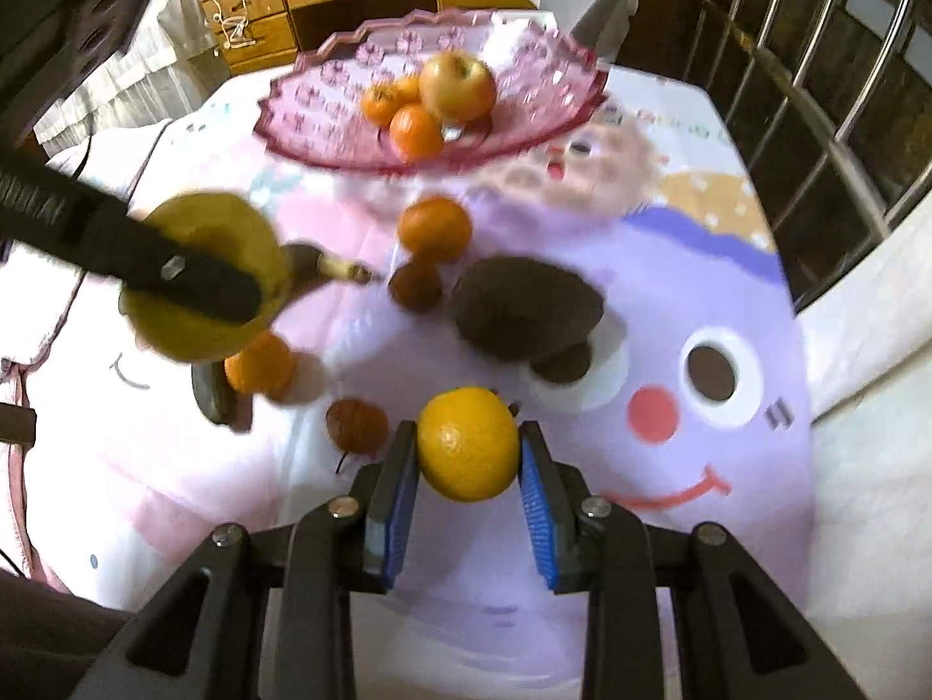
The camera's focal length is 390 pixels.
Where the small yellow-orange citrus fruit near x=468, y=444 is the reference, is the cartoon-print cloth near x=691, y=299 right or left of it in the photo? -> right
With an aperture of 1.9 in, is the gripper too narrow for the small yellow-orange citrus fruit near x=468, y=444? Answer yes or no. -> No.
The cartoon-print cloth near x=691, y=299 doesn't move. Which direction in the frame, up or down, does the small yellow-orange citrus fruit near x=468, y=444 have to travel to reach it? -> up
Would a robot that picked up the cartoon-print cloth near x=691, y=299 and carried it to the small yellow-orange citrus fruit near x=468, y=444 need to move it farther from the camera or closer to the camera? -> closer
